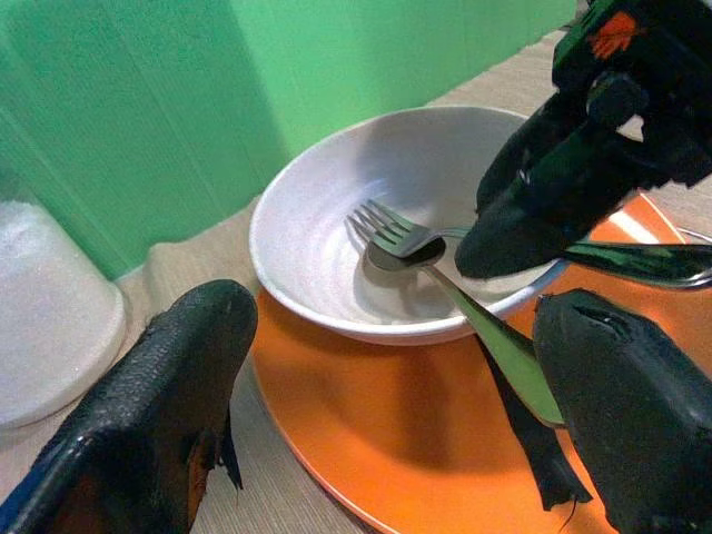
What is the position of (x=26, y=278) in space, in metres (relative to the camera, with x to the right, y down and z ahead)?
(-0.164, 0.006, 0.222)

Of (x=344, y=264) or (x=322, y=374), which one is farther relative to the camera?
(x=344, y=264)

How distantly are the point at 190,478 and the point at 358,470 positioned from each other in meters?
0.127

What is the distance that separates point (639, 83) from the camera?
0.120m

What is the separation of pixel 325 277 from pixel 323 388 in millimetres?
64

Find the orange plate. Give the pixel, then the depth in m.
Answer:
(367, 434), 0.197 m

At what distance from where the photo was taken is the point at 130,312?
298mm

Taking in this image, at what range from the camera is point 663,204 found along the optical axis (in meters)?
0.269

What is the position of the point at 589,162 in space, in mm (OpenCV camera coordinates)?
(68, -31, 134)

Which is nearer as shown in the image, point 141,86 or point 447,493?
point 447,493

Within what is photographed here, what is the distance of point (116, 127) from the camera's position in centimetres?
29.4

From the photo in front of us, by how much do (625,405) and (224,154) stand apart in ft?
1.068

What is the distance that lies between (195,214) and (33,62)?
13.4 cm

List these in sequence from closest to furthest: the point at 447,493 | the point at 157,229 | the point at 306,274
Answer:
the point at 447,493, the point at 306,274, the point at 157,229

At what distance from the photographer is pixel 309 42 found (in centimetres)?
34.1

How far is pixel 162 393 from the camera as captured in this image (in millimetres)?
63

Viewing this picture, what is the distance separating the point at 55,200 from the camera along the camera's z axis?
0.293 meters

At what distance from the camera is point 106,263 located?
12.96 inches
